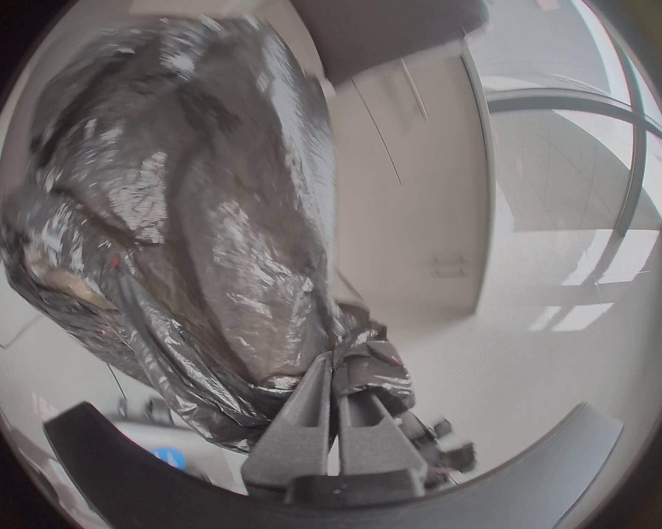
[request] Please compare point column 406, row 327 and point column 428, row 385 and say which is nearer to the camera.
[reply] point column 428, row 385
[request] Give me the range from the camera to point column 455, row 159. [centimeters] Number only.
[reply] 32.4
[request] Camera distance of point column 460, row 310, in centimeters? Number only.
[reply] 83.6
